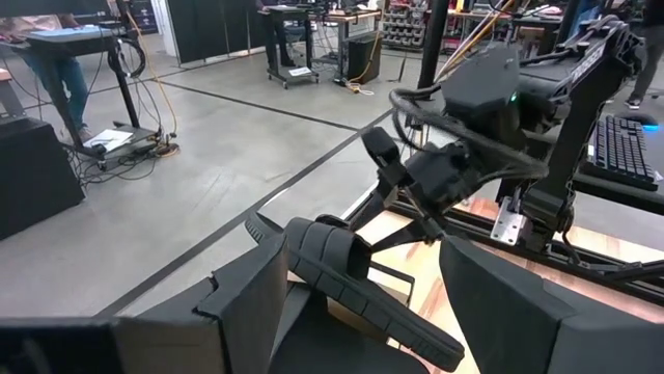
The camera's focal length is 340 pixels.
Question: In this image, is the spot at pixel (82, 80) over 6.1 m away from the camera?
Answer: no

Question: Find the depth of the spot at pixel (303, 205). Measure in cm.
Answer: I'd say 227.8 cm.

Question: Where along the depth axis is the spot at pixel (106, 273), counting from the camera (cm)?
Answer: Maybe 177.3 cm.

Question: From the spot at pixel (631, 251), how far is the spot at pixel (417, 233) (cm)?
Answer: roughly 62.1 cm

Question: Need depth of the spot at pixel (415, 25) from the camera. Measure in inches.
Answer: Its depth is about 211.1 in.

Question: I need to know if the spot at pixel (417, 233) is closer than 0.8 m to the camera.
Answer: yes

